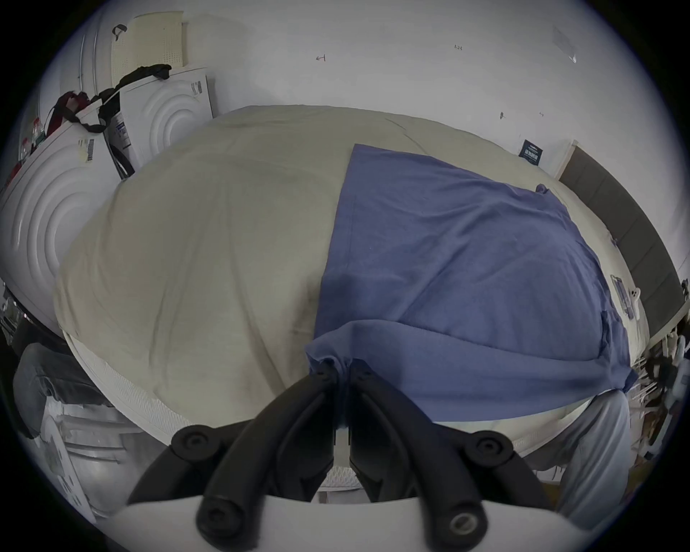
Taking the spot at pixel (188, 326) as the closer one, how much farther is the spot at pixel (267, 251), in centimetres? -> 4.8
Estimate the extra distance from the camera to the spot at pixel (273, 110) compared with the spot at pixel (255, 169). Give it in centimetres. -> 32.5
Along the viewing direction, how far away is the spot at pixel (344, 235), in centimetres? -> 20.4
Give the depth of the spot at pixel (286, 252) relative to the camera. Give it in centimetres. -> 18.6
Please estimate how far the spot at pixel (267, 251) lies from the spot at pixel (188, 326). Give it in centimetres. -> 10.2
